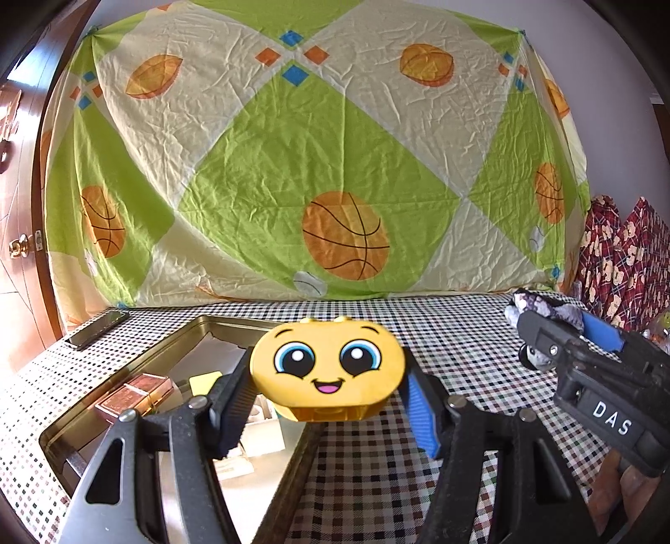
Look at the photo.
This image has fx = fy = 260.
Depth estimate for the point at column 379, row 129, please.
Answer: The camera is separated from the point at column 379, row 129 by 38.2 cm.
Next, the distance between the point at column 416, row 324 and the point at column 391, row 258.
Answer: The point at column 416, row 324 and the point at column 391, row 258 sit about 12.9 cm from each other.
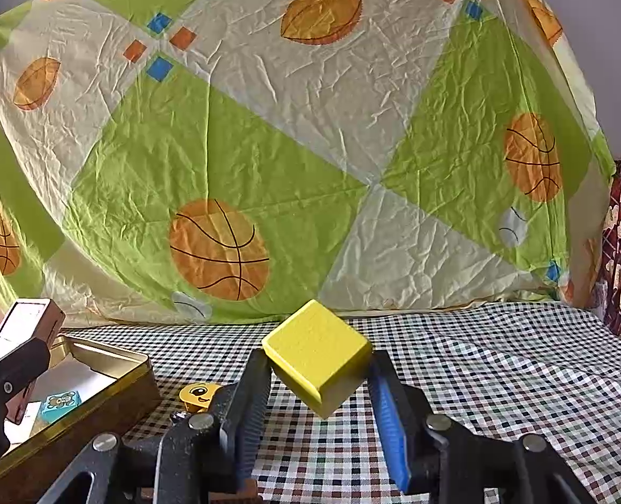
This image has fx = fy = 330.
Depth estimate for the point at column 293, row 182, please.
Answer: The camera is separated from the point at column 293, row 182 by 46.8 cm.
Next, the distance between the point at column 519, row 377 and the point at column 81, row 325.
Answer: The point at column 519, row 377 and the point at column 81, row 325 sit about 70.6 cm from each other.
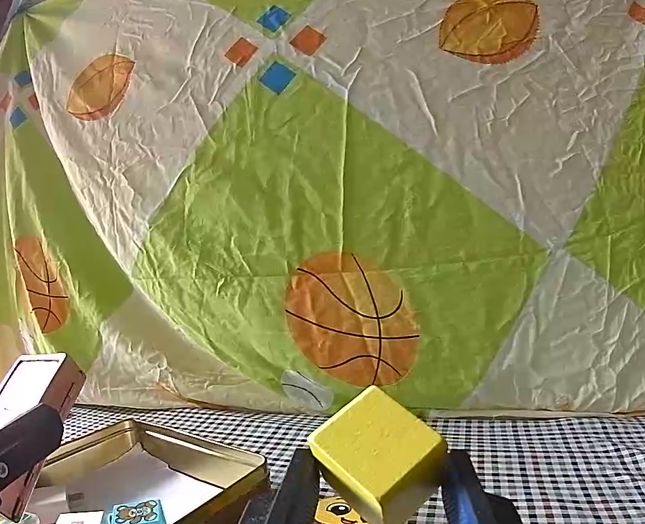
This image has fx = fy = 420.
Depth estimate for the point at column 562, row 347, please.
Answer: The camera is separated from the point at column 562, row 347 by 41.6 cm.
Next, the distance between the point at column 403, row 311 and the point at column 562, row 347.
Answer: The point at column 403, row 311 and the point at column 562, row 347 sit about 19.3 cm from each other.
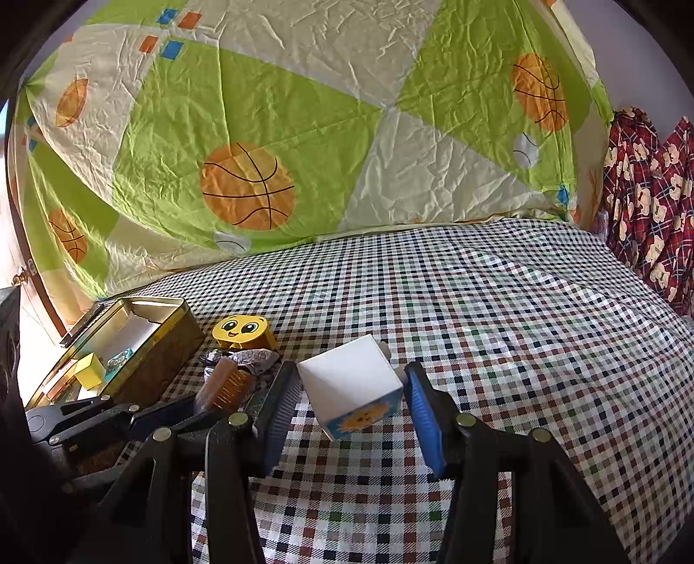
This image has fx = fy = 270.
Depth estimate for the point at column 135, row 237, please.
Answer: The camera is separated from the point at column 135, row 237 by 40.5 cm.
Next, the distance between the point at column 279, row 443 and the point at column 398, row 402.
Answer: The point at column 279, row 443 and the point at column 398, row 402 sit about 5.4 cm from each other.
